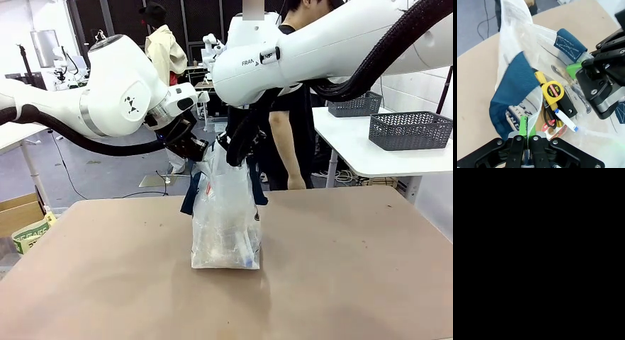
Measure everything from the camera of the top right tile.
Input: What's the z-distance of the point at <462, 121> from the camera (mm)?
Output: 338
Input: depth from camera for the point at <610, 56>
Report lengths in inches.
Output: 4
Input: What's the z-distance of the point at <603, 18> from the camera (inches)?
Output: 24
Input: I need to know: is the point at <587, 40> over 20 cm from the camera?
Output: yes
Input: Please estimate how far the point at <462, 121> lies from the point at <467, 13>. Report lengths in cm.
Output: 162
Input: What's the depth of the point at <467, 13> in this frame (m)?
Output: 1.31
